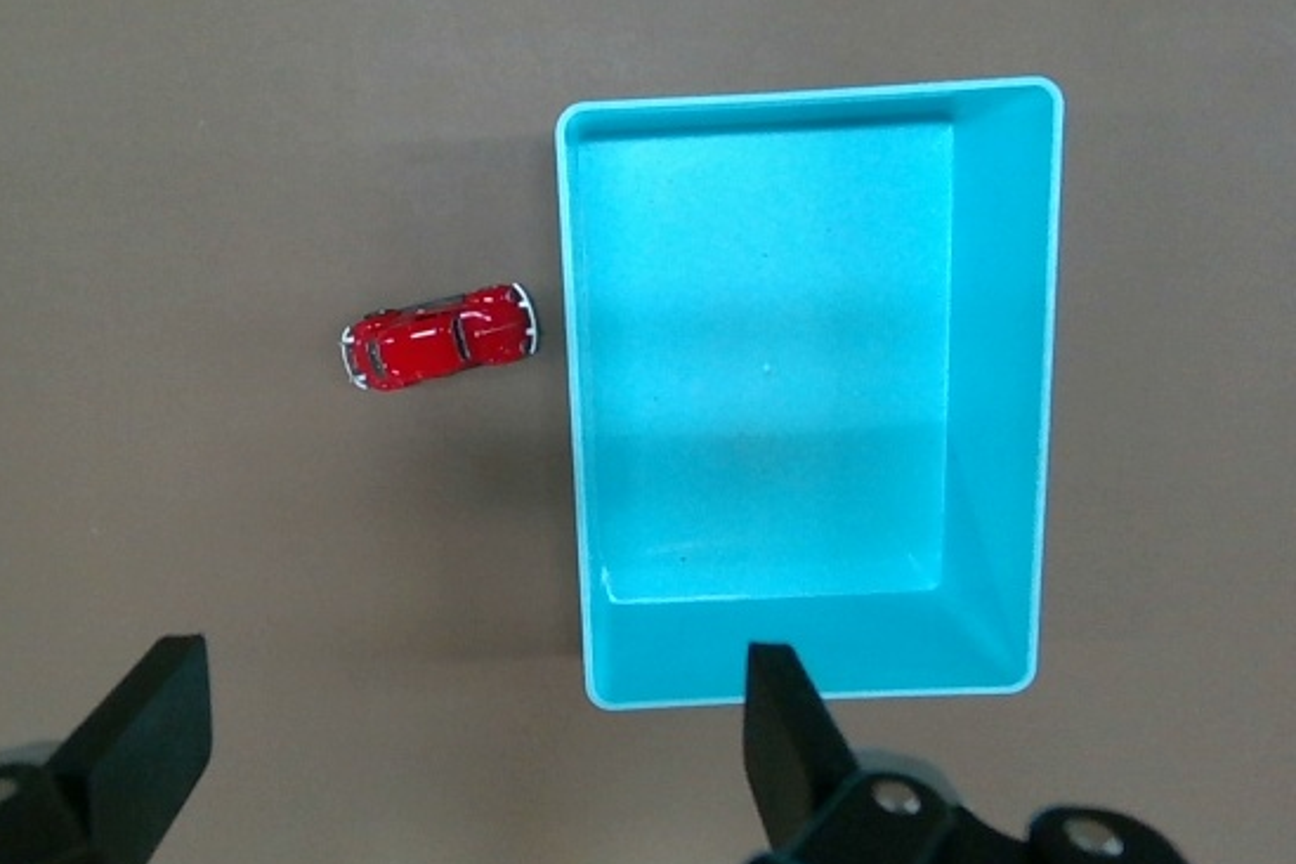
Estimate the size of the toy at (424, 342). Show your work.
Physical span ≈ 11.7 cm
Edge pixels: (346, 361), (535, 317)
Span in pixels = √((535 − 346)² + (361 − 317)²) = 194 px
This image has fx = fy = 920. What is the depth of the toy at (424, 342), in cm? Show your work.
Distance = focal length × physical span / span in pixels = 920 × 11.7 / 194 = 55.5 cm
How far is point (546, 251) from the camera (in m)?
0.549
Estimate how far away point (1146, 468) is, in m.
0.562
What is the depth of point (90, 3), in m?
0.529
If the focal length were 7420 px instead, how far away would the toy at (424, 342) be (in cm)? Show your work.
Distance = focal length × physical span / span in pixels = 7420 × 11.7 / 194 = 447.5 cm
